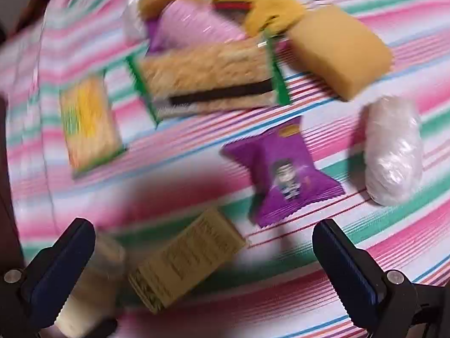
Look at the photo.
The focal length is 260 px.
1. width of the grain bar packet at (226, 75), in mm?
about 48 mm
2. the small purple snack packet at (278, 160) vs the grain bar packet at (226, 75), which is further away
the grain bar packet
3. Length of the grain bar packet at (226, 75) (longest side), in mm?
about 96 mm
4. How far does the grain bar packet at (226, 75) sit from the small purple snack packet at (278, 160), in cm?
about 7 cm
